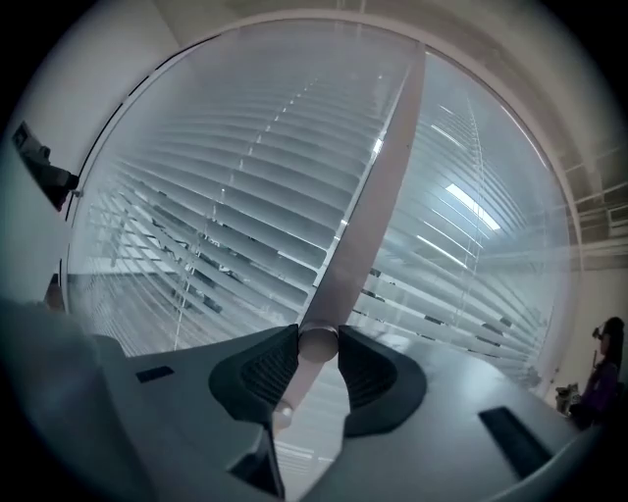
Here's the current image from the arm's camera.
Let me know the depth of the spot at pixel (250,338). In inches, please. 3
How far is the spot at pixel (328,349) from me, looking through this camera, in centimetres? 10
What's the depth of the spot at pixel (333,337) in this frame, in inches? 4
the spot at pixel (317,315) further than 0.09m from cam yes
